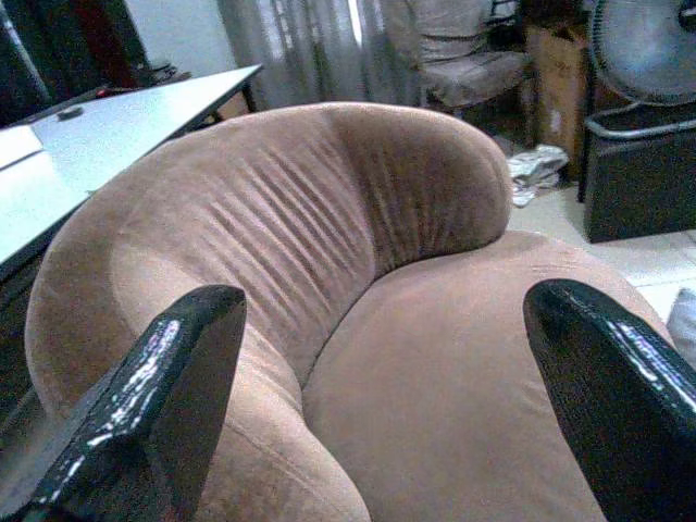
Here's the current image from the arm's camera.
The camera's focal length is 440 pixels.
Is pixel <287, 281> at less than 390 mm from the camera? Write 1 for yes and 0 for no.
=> 0
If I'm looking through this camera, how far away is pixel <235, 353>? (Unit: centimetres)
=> Approx. 9.7 cm.
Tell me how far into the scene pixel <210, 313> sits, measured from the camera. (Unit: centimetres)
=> Approx. 8.2 cm.
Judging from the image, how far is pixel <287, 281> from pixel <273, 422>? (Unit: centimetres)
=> Approx. 30.9 cm.
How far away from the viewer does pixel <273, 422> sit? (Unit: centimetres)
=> Approx. 40.5 cm.
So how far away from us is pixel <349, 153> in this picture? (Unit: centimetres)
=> Approx. 82.3 cm.
